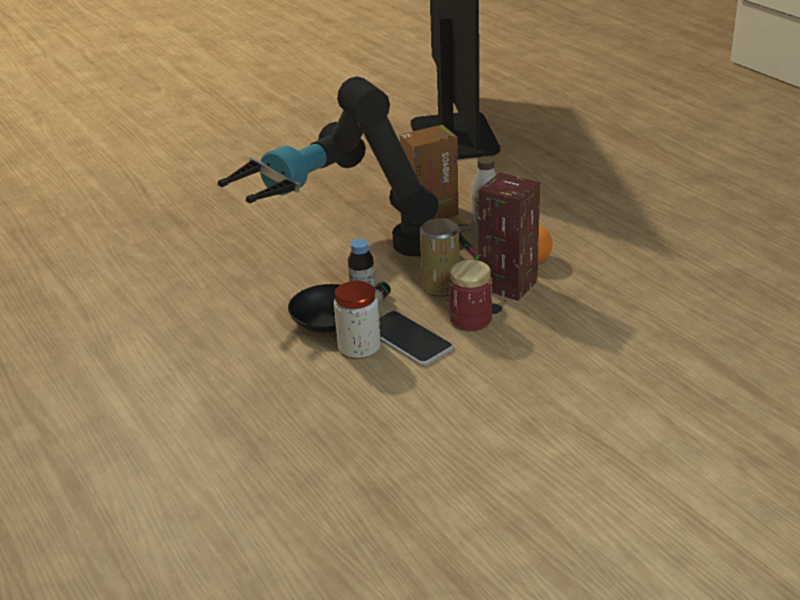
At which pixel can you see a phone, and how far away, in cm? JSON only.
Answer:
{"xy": [412, 338], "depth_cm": 176.6}

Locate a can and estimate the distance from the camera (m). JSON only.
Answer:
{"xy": [438, 254], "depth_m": 1.828}

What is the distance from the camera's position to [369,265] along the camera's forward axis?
184.8cm

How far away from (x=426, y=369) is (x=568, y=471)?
309mm

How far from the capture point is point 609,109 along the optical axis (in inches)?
98.15

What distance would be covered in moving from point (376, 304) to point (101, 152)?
1.013m

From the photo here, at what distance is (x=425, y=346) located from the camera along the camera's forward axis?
1.746 metres

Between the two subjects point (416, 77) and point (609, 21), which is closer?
point (416, 77)

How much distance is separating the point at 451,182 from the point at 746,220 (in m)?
0.559

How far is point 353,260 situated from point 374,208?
1.087ft

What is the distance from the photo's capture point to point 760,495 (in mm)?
1446

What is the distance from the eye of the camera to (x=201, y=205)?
2.196m

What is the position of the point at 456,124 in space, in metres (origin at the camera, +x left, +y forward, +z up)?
(-0.127, 2.439, 0.393)

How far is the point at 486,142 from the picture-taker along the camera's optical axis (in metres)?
2.356

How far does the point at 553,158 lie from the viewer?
2.299 meters

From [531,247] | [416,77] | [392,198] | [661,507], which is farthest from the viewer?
[416,77]

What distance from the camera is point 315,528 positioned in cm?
143.3

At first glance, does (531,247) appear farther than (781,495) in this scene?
Yes

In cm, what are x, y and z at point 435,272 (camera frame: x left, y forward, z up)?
(-6.0, 184.9, 4.7)
